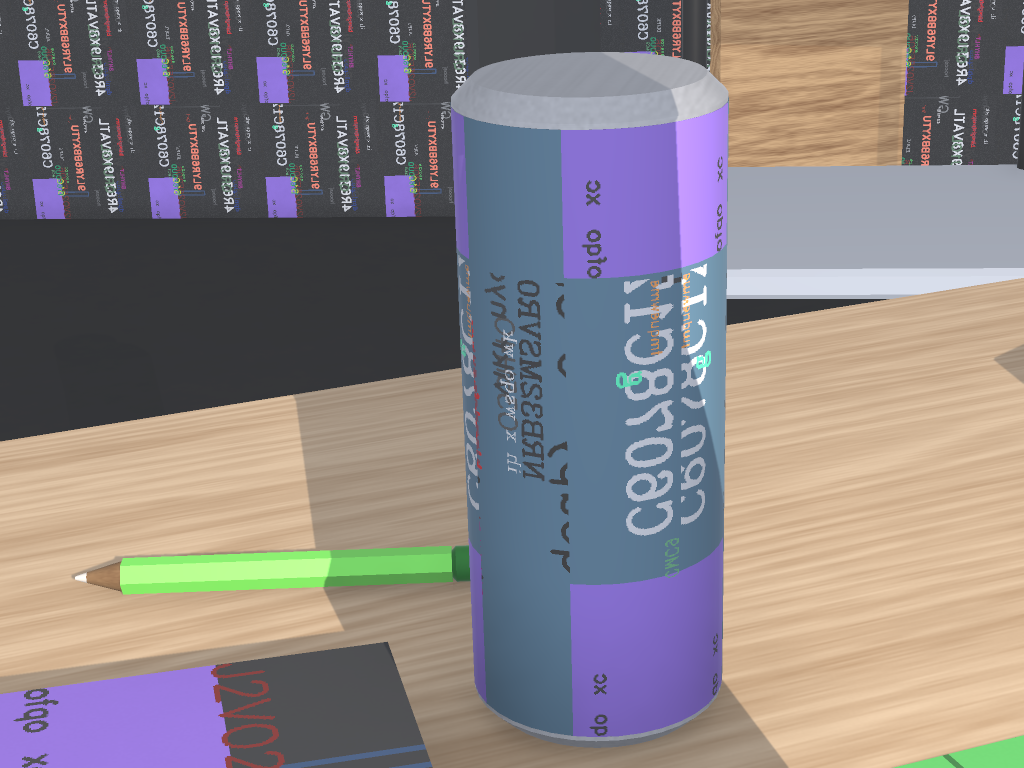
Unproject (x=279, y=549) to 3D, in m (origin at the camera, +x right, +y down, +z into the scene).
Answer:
(-0.059, 0.042, 0.471)

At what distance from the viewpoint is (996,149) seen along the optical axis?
3.601 metres

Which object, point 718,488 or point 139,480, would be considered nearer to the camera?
point 718,488

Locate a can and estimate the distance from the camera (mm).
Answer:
(594, 389), 346 mm

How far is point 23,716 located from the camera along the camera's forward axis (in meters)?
0.361

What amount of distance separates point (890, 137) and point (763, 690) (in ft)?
9.563

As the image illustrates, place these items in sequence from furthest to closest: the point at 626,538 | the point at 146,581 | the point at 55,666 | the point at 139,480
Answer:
the point at 139,480
the point at 146,581
the point at 55,666
the point at 626,538

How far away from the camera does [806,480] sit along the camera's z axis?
502mm

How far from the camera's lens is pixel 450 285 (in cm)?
329.8

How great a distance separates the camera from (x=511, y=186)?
0.338 meters

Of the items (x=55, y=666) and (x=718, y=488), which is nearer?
(x=718, y=488)

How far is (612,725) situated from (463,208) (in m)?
0.108

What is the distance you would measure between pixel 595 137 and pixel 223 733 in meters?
0.133

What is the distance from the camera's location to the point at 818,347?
60.4 cm

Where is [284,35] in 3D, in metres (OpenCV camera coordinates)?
(-0.447, -0.685, 3.638)

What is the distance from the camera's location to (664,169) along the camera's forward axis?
1.098 ft

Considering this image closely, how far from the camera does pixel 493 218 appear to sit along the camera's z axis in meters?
0.343

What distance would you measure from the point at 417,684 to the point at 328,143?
3.366 meters
